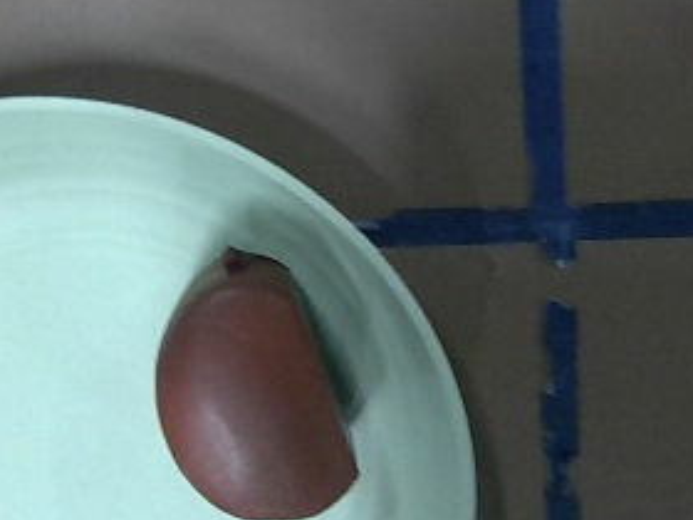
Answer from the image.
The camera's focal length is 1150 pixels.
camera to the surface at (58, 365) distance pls 31.2 centimeters
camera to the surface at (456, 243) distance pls 29.9 centimeters
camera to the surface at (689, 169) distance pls 28.9 centimeters
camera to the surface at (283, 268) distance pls 29.1 centimeters
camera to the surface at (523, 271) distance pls 30.0 centimeters
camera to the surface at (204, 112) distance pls 29.4 centimeters
